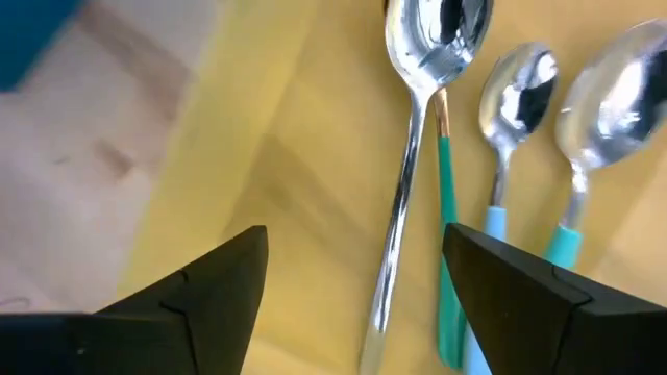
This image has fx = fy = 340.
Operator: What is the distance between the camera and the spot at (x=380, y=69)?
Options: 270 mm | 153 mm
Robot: 153 mm
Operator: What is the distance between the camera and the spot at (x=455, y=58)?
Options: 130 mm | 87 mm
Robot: 130 mm
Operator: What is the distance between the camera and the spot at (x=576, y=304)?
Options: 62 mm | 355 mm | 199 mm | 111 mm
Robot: 62 mm
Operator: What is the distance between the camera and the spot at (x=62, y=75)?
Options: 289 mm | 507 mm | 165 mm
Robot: 165 mm
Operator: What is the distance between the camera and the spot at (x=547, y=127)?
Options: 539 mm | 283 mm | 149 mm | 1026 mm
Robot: 149 mm
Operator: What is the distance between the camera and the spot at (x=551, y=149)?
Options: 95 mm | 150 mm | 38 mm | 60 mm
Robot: 150 mm
